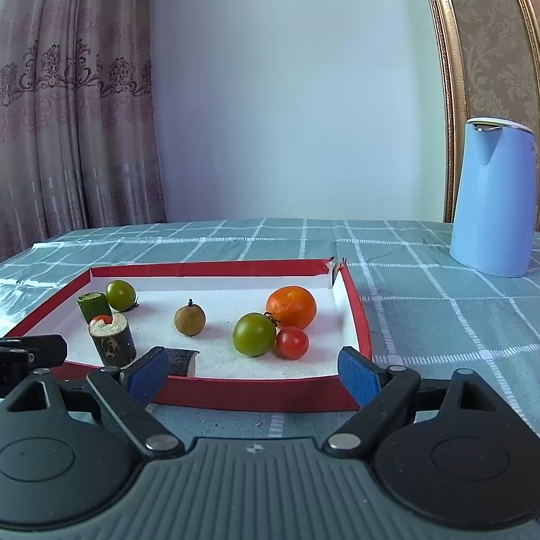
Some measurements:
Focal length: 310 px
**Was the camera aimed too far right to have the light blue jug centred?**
no

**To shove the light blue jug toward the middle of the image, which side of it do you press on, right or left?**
right

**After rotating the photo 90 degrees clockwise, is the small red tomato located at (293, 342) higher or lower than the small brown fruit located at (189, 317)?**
lower

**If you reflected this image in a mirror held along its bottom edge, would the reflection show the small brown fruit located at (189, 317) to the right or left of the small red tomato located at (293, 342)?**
left

